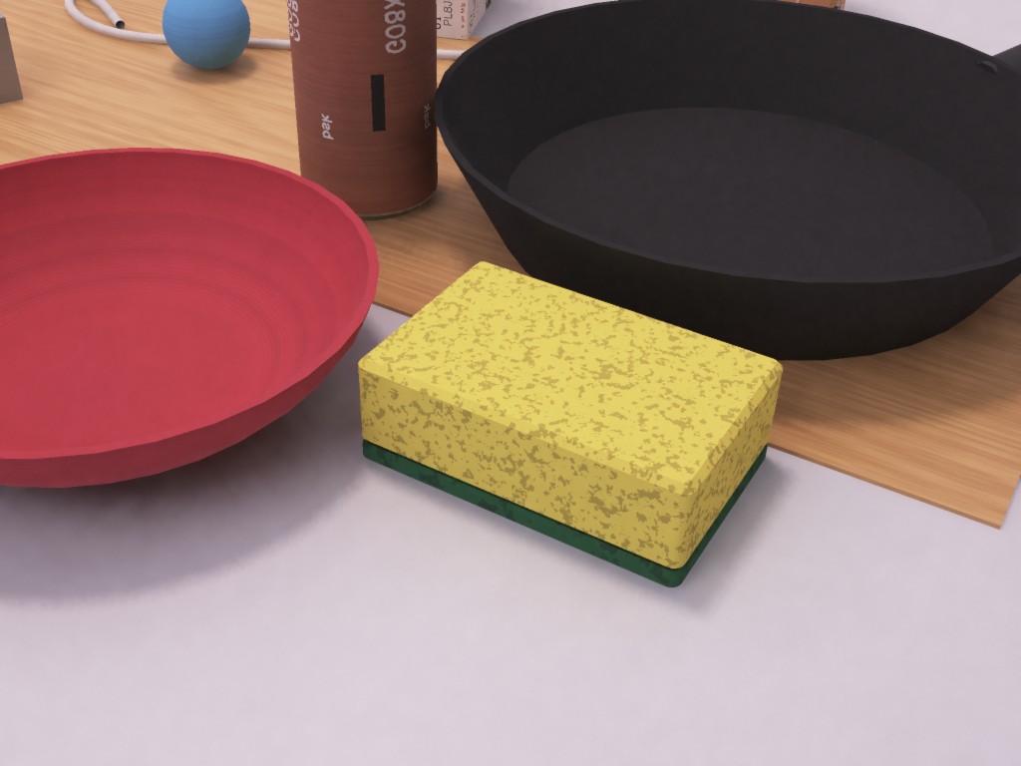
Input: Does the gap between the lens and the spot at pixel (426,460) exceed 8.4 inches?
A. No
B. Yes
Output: B
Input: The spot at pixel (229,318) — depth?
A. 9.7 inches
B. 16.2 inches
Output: B
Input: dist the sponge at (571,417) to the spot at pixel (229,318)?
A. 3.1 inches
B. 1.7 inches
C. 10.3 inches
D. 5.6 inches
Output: D
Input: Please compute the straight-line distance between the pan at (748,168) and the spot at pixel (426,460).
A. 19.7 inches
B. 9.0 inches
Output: B
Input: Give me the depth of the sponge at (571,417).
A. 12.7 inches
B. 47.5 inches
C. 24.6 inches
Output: A
